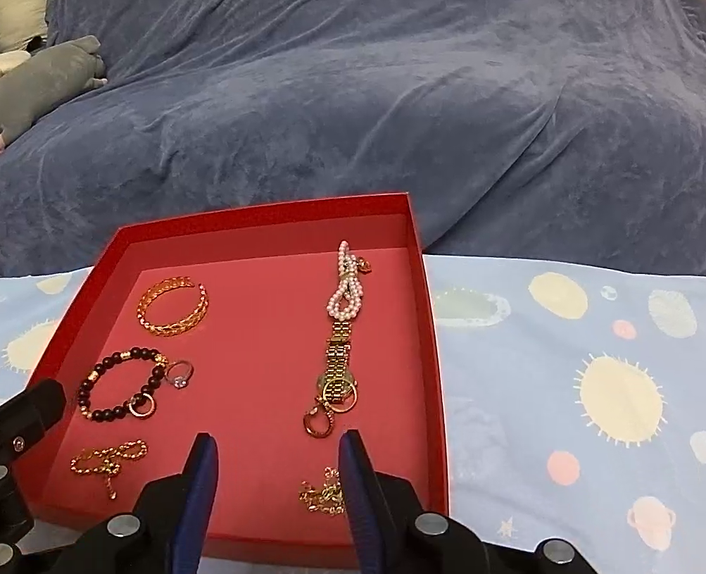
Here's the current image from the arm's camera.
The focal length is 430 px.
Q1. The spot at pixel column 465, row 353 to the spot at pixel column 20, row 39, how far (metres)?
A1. 1.858 m

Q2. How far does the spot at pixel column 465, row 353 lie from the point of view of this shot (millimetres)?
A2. About 263 mm.

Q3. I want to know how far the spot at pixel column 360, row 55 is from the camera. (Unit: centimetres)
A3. The camera is 77.8 cm from the spot at pixel column 360, row 55.

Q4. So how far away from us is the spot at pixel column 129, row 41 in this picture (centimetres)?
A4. Close to 105.3 cm.

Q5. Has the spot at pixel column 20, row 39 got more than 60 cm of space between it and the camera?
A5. yep

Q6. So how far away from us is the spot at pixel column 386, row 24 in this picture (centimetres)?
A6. Approximately 87.3 cm.

